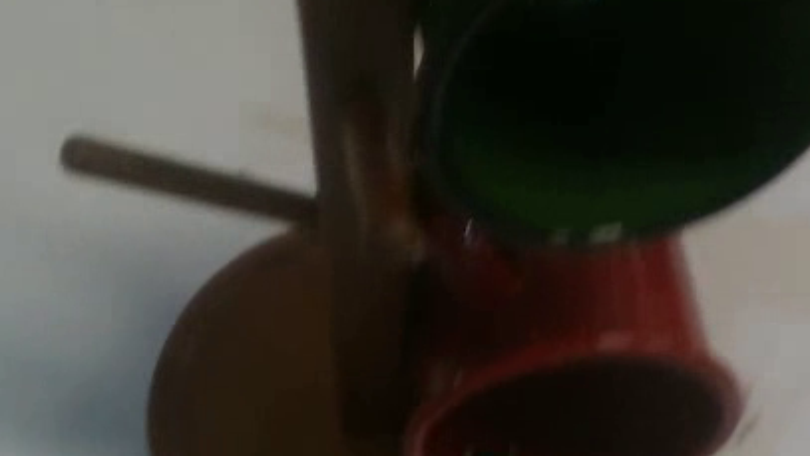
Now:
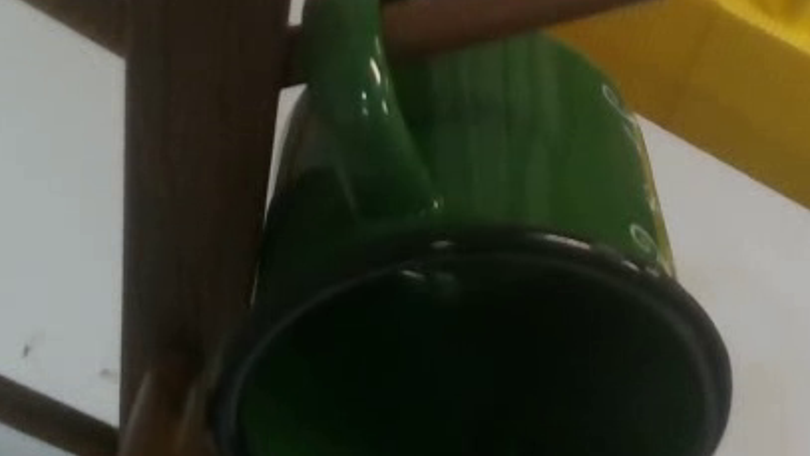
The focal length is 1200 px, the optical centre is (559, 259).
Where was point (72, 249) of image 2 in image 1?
[171, 68]
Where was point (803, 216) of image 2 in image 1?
out of view
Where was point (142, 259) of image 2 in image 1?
[317, 18]
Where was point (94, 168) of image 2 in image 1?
out of view
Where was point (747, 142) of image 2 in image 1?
out of view
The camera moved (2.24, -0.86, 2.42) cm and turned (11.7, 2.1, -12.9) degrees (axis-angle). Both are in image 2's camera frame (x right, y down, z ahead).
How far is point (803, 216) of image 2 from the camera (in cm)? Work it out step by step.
Match in image 1: out of view, so can't triangulate
Depth by eye ~ 58.9 cm
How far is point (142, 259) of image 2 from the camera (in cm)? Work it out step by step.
Match in image 1: (317, 18)
Lens distortion: small
Without the rotation = (317, 18) rotated by (-11.7, -2.1, 12.9) degrees = (309, 212)
Shift in x = 309 - 142 = 167 px
Pixels from centre = 309 - 559 = -250 px
Depth = (focal length * move right - pixels from centre * move ahead) / shift = (1200 * 2.24 - (-250) * 2.42) / 167 = (2688 - (-605)) / 167 = 3293 / 167 = 19.7 cm
